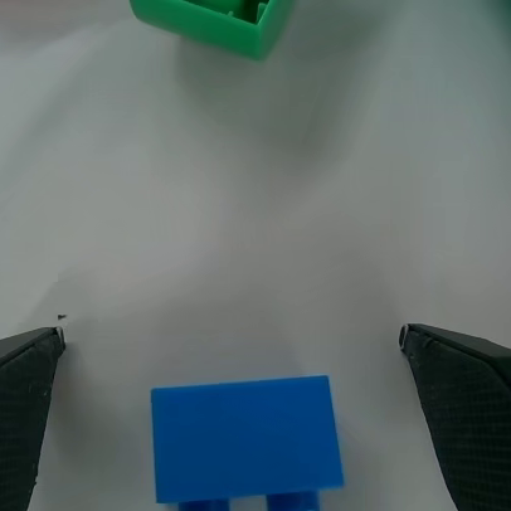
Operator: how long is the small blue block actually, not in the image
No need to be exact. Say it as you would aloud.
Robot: Three centimetres
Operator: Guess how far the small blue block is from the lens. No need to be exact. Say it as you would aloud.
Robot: Eight centimetres
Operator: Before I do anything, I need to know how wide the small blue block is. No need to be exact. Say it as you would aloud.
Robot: Two centimetres
